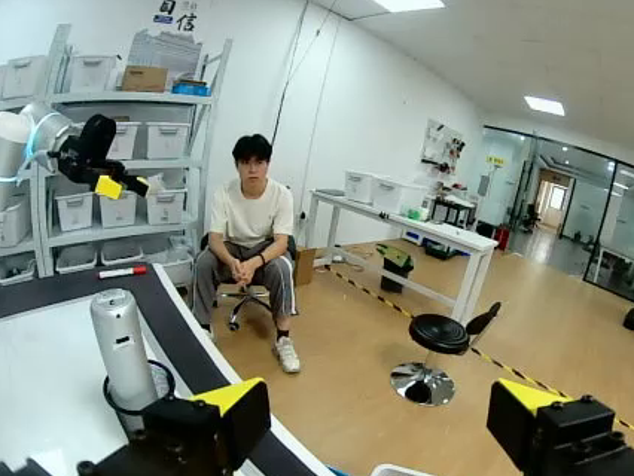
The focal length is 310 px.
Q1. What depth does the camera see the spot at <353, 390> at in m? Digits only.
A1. 1.50

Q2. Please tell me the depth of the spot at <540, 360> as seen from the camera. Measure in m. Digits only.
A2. 1.78

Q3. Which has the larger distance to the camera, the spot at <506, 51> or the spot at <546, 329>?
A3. spot at <506, 51>

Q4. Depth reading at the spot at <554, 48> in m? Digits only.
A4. 2.16

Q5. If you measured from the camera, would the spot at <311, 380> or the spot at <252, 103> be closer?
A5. spot at <311, 380>

